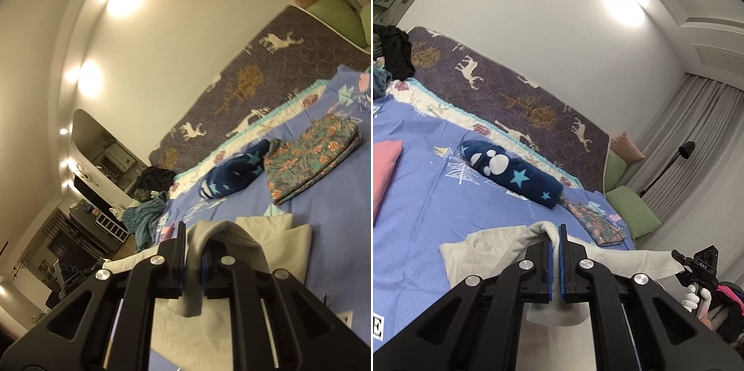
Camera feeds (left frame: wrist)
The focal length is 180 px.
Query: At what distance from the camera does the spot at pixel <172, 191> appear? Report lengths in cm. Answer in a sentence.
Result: From where the picture was taken, the spot at pixel <172, 191> is about 139.7 centimeters away.
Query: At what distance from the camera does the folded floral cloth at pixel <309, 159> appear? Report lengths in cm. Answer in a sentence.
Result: From where the picture was taken, the folded floral cloth at pixel <309, 159> is about 25.5 centimeters away.
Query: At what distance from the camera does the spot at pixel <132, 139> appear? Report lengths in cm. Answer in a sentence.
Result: From where the picture was taken, the spot at pixel <132, 139> is about 202.9 centimeters away.
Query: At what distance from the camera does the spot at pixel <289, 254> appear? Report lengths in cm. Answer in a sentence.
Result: From where the picture was taken, the spot at pixel <289, 254> is about 18.2 centimeters away.
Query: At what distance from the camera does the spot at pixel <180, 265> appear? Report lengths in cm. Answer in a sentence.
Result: From where the picture was taken, the spot at pixel <180, 265> is about 7.7 centimeters away.
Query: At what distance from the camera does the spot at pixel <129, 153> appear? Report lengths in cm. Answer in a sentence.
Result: From where the picture was taken, the spot at pixel <129, 153> is about 421.6 centimeters away.
